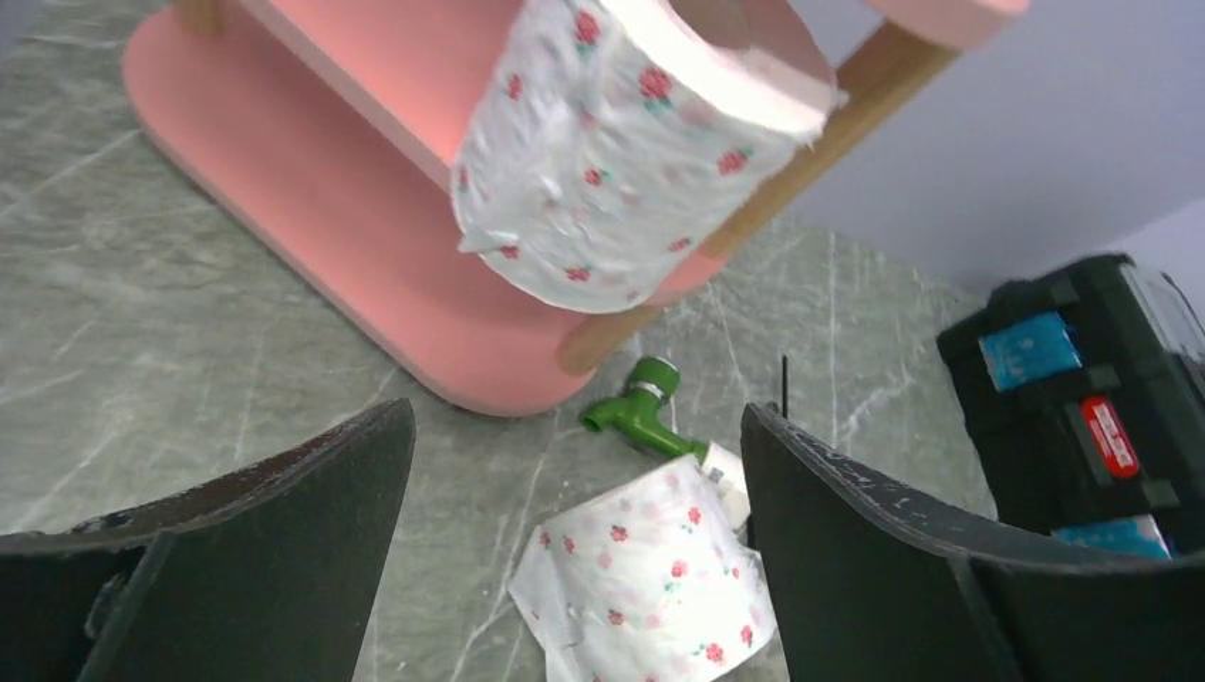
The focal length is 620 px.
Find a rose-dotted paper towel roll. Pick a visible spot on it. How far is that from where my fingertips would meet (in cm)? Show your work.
Where the fingertips would meet: pixel (575, 417), depth ≈ 14.9 cm
Rose-dotted paper towel roll: pixel (638, 124), depth ≈ 18.4 cm
Forward = object depth − fingertip depth = 18.4 − 14.9 = 3.5 cm
Right of the fingertips ≈ 1.7 cm
Down from the fingertips ≈ -8.4 cm
Straight-line distance = √(forward² + right² + down²) = √(3.5² + 1.7² + (-8.4)²) = 9.3 cm
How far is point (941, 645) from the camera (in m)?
0.062
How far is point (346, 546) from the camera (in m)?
0.109
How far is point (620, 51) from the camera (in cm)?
17.2
